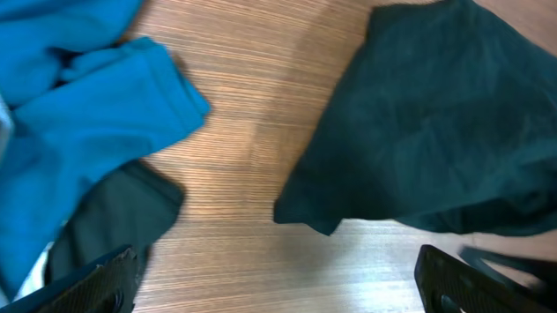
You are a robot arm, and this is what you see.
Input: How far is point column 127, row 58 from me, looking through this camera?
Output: 21.4 centimeters
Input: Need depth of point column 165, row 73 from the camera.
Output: 23.1 centimeters
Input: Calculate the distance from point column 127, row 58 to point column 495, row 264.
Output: 37.7 centimeters
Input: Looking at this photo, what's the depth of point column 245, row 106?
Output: 28.5 centimeters
